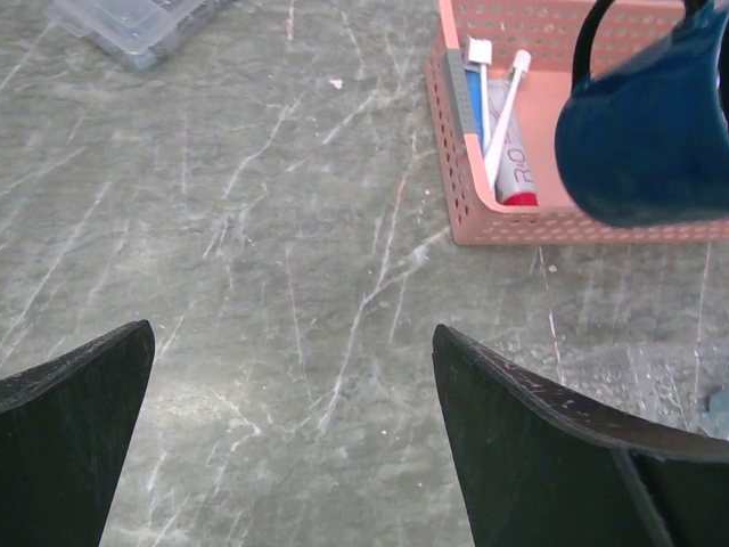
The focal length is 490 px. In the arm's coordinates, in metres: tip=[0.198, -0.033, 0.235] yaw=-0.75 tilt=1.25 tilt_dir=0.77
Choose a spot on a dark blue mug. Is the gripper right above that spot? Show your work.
Dark blue mug: at (676, 141)
Spot straight below the gripper: (256, 409)
Offset right in the picture: about 0.152 m
Offset up in the picture: about 0.083 m
Picture right, in the arm's axes = (cos(yaw), sin(yaw)) = (cos(-0.75), sin(-0.75)) = (0.732, -0.682)
Picture up, in the arm's axes = (-sin(yaw), cos(yaw)) = (0.682, 0.732)
Move = offset right * picture right + offset up * picture up = 0.152 * (0.732, -0.682) + 0.083 * (0.682, 0.732) = (0.168, -0.043) m
Target = tip + move = (0.198, -0.033) + (0.168, -0.043) = (0.366, -0.076) m
Length of the move = sqrt(0.168^2 + (-0.043)^2) = 0.173 m
Lined up (within 0.02 m)? 0.173 >= 0.02, so no
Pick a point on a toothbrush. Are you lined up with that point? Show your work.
Toothbrush: at (522, 59)
Spot straight below the gripper: (256, 409)
Offset right in the picture: about 0.234 m
Offset up in the picture: about 0.321 m
Picture right, in the arm's axes = (cos(yaw), sin(yaw)) = (cos(-0.75), sin(-0.75)) = (0.732, -0.682)
Picture up, in the arm's axes = (-sin(yaw), cos(yaw)) = (0.682, 0.732)
Move = offset right * picture right + offset up * picture up = 0.234 * (0.732, -0.682) + 0.321 * (0.682, 0.732) = (0.390, 0.075) m
Target = tip + move = (0.198, -0.033) + (0.390, 0.075) = (0.588, 0.042) m
Length of the move = sqrt(0.390^2 + 0.075^2) = 0.397 m
Lined up (within 0.02 m)? 0.397 >= 0.02, so no
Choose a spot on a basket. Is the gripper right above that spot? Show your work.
Basket: at (534, 25)
Spot straight below the gripper: (256, 409)
Offset right in the picture: about 0.235 m
Offset up in the picture: about 0.338 m
Picture right, in the arm's axes = (cos(yaw), sin(yaw)) = (cos(-0.75), sin(-0.75)) = (0.732, -0.682)
Picture up, in the arm's axes = (-sin(yaw), cos(yaw)) = (0.682, 0.732)
Move = offset right * picture right + offset up * picture up = 0.235 * (0.732, -0.682) + 0.338 * (0.682, 0.732) = (0.403, 0.087) m
Target = tip + move = (0.198, -0.033) + (0.403, 0.087) = (0.601, 0.054) m
Length of the move = sqrt(0.403^2 + 0.087^2) = 0.412 m
Lined up (within 0.02 m)? 0.412 >= 0.02, so no
